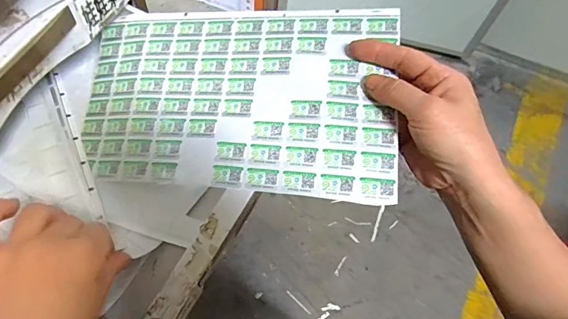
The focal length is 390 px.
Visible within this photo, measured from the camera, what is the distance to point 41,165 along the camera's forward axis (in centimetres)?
32.7

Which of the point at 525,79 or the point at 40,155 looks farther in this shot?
the point at 525,79

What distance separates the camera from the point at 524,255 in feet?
1.02

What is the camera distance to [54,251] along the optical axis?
0.19 metres

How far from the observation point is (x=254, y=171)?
0.31m

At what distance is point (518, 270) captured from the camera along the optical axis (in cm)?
31.8

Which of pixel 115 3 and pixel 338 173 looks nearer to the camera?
pixel 338 173

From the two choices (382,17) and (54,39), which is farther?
(382,17)

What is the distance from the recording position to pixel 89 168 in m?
0.34

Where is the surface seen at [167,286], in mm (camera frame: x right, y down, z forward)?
(-81, 88, 266)

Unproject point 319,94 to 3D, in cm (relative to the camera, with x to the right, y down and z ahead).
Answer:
(2.7, -5.3, 32.5)

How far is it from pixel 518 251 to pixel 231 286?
1.15 m

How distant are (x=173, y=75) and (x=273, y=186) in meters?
0.14

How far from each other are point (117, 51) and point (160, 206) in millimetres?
162

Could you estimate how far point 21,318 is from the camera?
0.17 meters

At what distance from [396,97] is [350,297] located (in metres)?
1.22

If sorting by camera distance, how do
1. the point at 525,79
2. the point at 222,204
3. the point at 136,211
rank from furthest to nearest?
1. the point at 525,79
2. the point at 136,211
3. the point at 222,204

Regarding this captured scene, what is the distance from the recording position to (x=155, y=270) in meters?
0.32

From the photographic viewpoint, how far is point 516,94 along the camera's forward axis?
2.00 metres

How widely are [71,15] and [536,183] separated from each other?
188.7cm

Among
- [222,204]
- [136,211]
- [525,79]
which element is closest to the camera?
[222,204]

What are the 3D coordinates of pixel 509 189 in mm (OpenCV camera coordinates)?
(154, 21, 296)

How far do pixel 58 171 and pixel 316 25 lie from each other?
260mm
